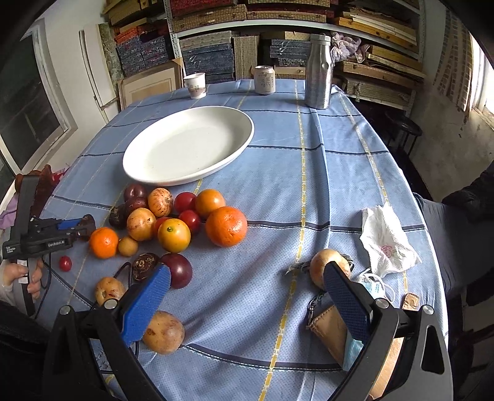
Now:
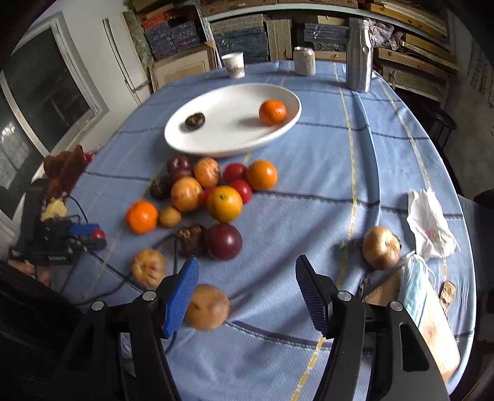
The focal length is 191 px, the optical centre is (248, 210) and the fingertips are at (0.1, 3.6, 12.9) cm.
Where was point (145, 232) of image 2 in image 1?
[106, 259]
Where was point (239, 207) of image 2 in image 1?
[186, 238]
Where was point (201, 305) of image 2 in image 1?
[156, 331]
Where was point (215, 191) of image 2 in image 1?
[165, 223]
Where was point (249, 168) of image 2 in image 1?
[198, 198]
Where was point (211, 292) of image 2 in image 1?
[165, 318]
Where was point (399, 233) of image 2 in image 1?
[352, 252]
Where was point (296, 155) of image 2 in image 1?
[246, 180]
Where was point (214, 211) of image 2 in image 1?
[163, 243]
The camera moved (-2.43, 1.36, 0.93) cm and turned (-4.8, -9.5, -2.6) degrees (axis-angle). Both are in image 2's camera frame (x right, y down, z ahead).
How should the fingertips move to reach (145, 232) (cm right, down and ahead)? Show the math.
Match in image 1: (106, 259)
Lens distortion: too large to triangulate
Depth by eye ≈ 22.5 cm
Right of the camera ≈ -13.6 cm
Down from the camera ≈ 2.9 cm
From the fingertips = (right, down, depth) - fingertips = (-13.6, 2.9, 22.5) - (0.1, 3.6, 12.9) = (-13.7, -0.7, 9.6) cm
Between the fingers? no
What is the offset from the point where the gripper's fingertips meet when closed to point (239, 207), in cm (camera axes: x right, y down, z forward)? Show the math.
Match in image 1: (186, 238)
Lens distortion: too large to triangulate
Depth by eye ≈ 19.3 cm
Right of the camera = (x - centre x) × depth / focal length = (239 - 248) × 19.3 / 191 = -0.9 cm
Down from the camera = (y - centre y) × depth / focal length = (207 - 210) × 19.3 / 191 = -0.3 cm
From the fingertips = (right, down, depth) - fingertips = (-0.9, -0.3, 19.3) - (0.1, 3.6, 12.9) = (-1.0, -3.9, 6.4) cm
Between the fingers? no
